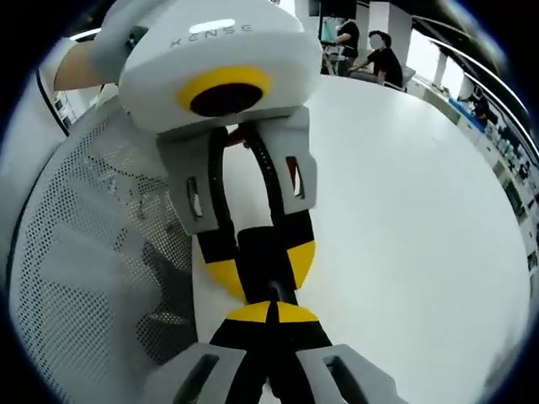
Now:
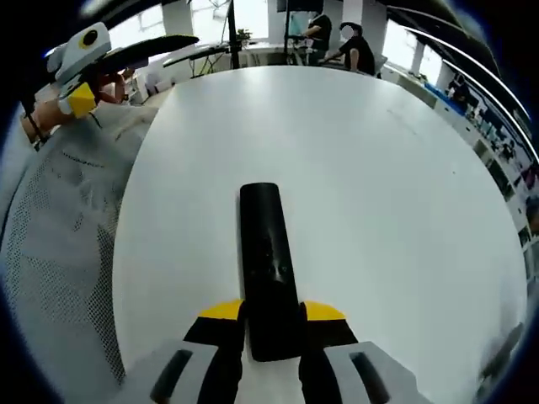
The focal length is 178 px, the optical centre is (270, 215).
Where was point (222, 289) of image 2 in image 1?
[340, 319]
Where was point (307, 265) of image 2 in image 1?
[400, 292]
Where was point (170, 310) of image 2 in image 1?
hidden
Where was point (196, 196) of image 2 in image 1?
hidden
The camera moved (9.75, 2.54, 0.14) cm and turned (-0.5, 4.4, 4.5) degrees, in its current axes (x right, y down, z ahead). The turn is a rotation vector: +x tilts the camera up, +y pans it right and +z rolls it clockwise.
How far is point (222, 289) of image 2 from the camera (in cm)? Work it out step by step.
Same point in image 1: (340, 319)
Lens distortion: too large to triangulate
Estimated depth: about 13.3 cm
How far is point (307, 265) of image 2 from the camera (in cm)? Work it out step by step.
Same point in image 1: (400, 292)
Lens distortion: too large to triangulate
Estimated depth: about 14.3 cm
